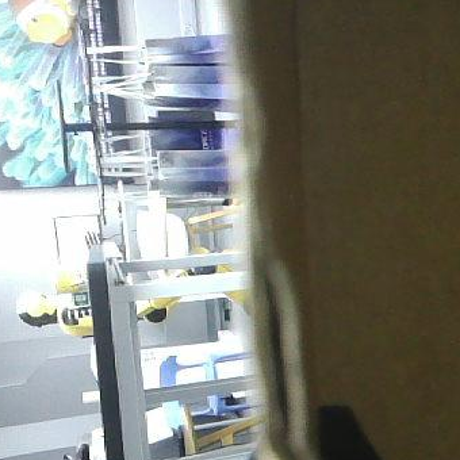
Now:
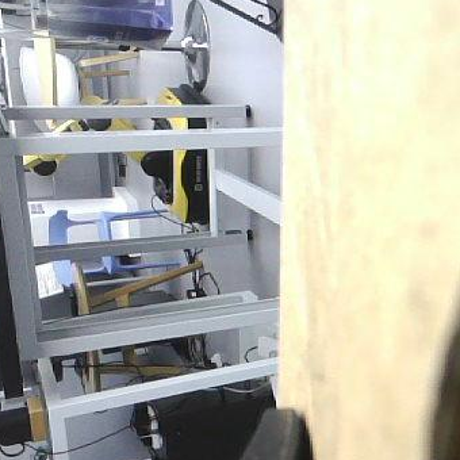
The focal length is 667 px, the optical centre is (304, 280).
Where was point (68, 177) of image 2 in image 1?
[177, 324]
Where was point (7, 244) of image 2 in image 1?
[120, 384]
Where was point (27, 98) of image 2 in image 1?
[142, 253]
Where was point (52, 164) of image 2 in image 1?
[162, 311]
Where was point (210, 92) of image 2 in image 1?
hidden
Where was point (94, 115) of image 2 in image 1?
[200, 263]
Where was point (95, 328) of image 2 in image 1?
out of view
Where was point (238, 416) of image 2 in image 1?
out of view
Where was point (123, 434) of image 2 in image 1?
out of view
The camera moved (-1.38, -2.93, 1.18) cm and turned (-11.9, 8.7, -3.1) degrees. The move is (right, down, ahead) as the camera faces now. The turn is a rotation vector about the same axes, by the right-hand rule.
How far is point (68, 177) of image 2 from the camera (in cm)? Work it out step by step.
In image 1: (177, 324)
Lens distortion: small
Without the rotation = (177, 324) rotated by (11.9, -8.7, 3.1) degrees = (68, 173)
Shift in y = 173 − 177 = -4 px, too small to triangulate
Estimated depth ≈ 478.2 cm
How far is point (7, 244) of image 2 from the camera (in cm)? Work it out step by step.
In image 1: (120, 384)
Lens distortion: small
Without the rotation = (120, 384) rotated by (11.9, -8.7, 3.1) degrees = (6, 233)
Shift in y = 233 − 244 = -11 px
Pixels from centre = 233 − 280 = -47 px
Depth = (focal length × move down − pixels from centre × move ahead) / shift = (667 × (-2.93) − (-47) × 1.18) / (-11) = (-1954.31 − (-55.46)) / (-11) = -1898.85 / (-11) = 172.6 cm
